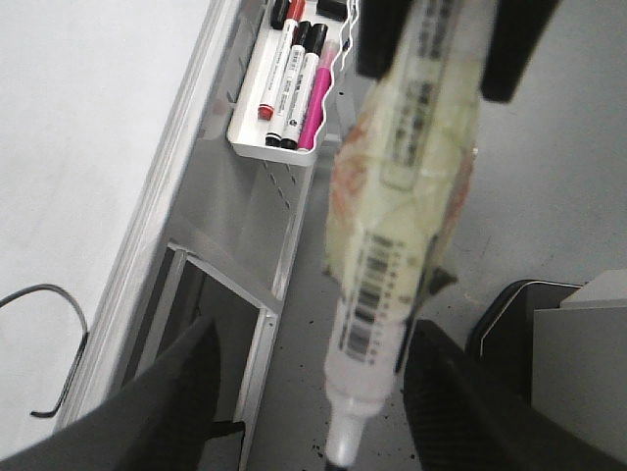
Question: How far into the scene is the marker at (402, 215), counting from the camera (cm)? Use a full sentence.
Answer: The distance from the camera to the marker at (402, 215) is 8.5cm.

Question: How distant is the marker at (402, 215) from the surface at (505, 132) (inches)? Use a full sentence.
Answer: Between the surface at (505, 132) and the marker at (402, 215), the distance is 46.1in.

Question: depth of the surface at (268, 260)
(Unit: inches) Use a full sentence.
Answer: The surface at (268, 260) sits 24.2in from the camera.

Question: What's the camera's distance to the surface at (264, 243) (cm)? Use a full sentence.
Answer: The surface at (264, 243) sits 58.3cm from the camera.

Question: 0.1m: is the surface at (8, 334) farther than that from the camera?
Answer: Yes

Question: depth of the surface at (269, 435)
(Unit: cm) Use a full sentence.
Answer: The camera sees the surface at (269, 435) at a depth of 97.3cm.

